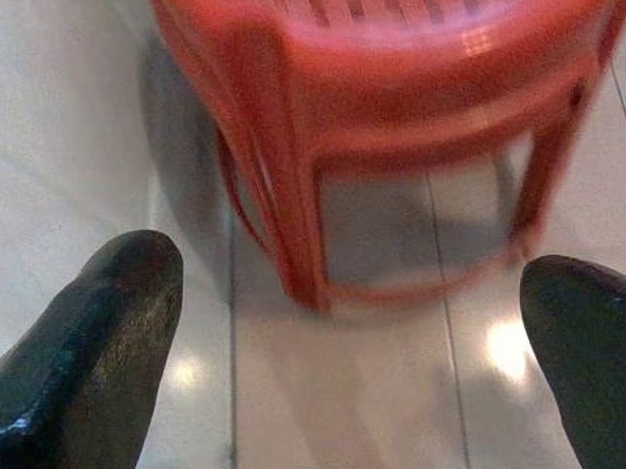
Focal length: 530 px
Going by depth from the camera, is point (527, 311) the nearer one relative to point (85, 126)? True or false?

true

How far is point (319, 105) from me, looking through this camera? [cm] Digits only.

27.0

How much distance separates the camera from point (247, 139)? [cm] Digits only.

32.8

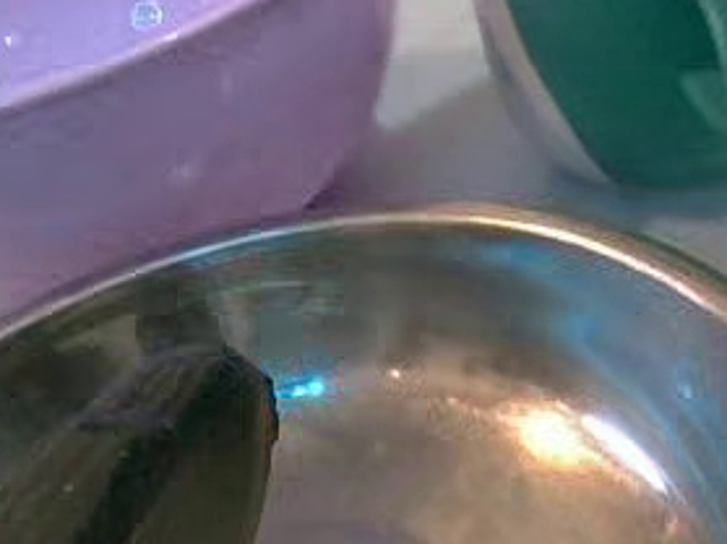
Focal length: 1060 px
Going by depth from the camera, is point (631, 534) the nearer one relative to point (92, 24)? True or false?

true

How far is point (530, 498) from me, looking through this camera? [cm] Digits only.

14.9

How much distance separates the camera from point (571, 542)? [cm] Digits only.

14.1

